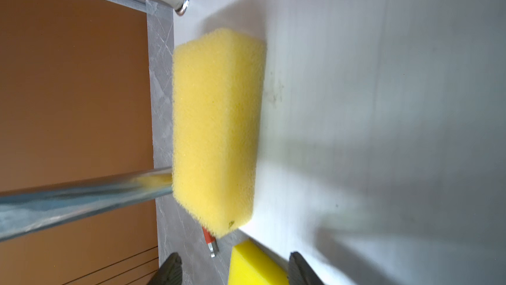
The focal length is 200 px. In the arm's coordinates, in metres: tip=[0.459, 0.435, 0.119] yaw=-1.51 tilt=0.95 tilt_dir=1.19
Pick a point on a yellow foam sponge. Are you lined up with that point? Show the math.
Yellow foam sponge: pixel (218, 64)
Spot straight below the gripper: (280, 236)
Offset right in the picture ≈ -0.020 m
Offset up in the picture ≈ 0.091 m
Picture right, in the arm's axes = (cos(yaw), sin(yaw)) = (cos(-1.51), sin(-1.51)) = (0.061, -0.998)
Picture up, in the arm's axes = (-sin(yaw), cos(yaw)) = (0.998, 0.061)
Move = offset right × picture right + offset up × picture up = -0.020 × (0.061, -0.998) + 0.091 × (0.998, 0.061) = (0.090, 0.026) m
Goal = tip + move = (0.459, 0.435) + (0.090, 0.026) = (0.549, 0.461) m
Distance to move = √(0.090² + 0.026²) = 0.094 m
Lined up (within 0.02 m)? 0.094 ≥ 0.02, so no
